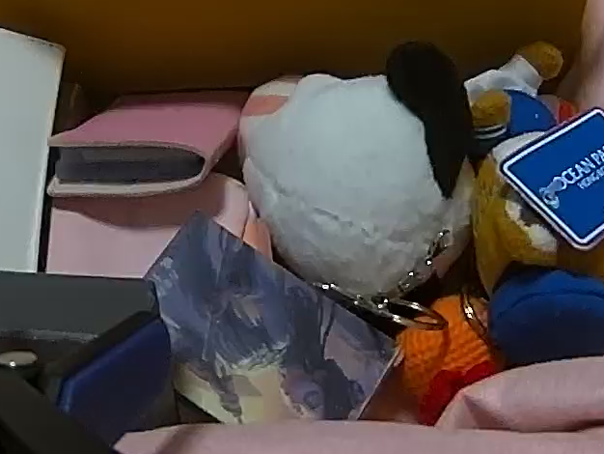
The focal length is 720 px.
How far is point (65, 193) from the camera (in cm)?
25.7
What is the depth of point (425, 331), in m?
0.24
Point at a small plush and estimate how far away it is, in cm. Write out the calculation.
Pixel: (356, 171)
Edge pixels: (338, 78), (401, 295)
Size in pixels = sqrt((401 - 338)^2 + (295 - 78)^2) = 226 px
True size: about 8.1 cm
Distance from the camera = focal length * true size / size in pixels = 720 * 8.1 / 226 = 25.8 cm
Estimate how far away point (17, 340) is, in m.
0.16
